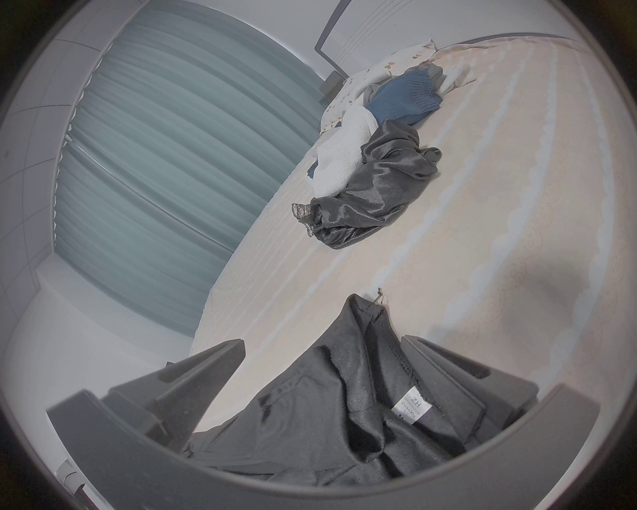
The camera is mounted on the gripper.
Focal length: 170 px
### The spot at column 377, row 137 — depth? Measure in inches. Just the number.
7.1

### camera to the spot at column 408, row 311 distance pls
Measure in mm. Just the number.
130

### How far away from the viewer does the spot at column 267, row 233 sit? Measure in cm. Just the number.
65.3

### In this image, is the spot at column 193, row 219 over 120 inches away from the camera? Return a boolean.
false

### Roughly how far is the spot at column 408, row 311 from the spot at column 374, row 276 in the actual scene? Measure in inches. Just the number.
2.2

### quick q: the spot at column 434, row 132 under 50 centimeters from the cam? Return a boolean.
true

